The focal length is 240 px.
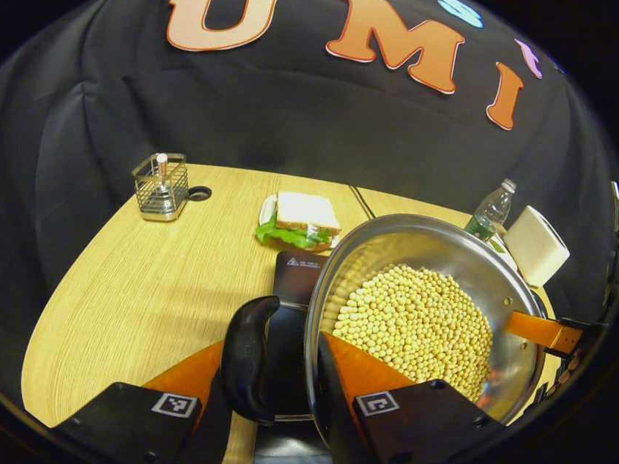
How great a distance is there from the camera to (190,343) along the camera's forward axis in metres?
0.210

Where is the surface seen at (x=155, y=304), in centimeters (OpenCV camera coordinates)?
(-19.0, 10.5, 23.5)

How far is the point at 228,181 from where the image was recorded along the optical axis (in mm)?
500

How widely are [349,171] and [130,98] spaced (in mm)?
659

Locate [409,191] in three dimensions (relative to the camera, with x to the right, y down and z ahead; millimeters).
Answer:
(302, -136, 645)

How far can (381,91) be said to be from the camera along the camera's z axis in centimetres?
44.3

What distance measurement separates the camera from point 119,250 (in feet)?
0.921

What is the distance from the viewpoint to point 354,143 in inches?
21.47

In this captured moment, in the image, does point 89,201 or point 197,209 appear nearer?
point 197,209

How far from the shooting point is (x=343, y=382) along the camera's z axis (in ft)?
0.277

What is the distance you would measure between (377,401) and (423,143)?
645mm

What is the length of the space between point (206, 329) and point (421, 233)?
0.904ft

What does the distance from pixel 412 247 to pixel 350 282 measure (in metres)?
0.092

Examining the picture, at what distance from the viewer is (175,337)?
0.690 ft

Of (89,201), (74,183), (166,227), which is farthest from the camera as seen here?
(89,201)

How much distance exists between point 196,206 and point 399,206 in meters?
0.489

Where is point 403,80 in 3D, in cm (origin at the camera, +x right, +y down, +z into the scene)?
(24.8, -40.7, 41.8)

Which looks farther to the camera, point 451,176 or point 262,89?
point 451,176

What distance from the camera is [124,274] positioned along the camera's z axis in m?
0.253

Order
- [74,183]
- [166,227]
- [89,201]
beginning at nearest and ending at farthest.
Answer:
[166,227] < [74,183] < [89,201]

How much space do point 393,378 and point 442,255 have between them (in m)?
0.218

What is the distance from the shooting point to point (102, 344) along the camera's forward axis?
0.162 metres

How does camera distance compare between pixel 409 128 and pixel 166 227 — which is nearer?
pixel 166 227
